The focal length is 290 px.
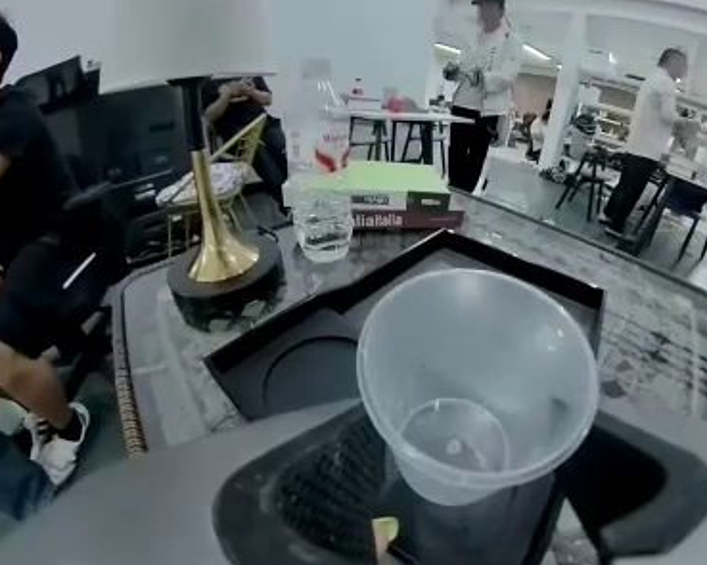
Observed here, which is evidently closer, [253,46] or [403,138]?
[253,46]

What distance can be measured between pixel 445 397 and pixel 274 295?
26.5cm

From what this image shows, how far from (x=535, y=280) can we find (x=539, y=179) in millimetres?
3617

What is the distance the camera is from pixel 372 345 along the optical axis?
8.0 cm

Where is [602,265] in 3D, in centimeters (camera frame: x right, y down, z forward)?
(37.1, -2.1, 32.8)

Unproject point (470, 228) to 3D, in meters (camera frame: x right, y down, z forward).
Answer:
(0.187, -0.088, 0.440)

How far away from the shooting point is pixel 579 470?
0.055 metres

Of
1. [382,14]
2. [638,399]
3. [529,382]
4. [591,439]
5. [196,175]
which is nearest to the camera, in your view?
[591,439]

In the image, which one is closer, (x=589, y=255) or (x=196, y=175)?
(x=196, y=175)

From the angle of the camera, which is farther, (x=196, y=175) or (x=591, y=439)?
(x=196, y=175)

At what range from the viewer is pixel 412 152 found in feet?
9.583

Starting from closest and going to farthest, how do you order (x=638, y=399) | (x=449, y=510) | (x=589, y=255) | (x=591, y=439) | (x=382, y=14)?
(x=591, y=439), (x=449, y=510), (x=638, y=399), (x=589, y=255), (x=382, y=14)

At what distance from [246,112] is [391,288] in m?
2.071

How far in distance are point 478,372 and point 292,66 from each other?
2.615 meters

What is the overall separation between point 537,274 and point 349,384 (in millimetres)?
241

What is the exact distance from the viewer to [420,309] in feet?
0.303

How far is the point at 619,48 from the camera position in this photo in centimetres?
197.3

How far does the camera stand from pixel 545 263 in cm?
34.5

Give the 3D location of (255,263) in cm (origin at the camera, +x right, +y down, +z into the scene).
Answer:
(-10.8, -2.0, 33.3)

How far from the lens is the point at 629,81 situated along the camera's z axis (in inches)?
80.85

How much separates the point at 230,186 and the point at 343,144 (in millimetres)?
963

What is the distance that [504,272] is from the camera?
0.314 meters

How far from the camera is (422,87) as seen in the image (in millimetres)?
2739
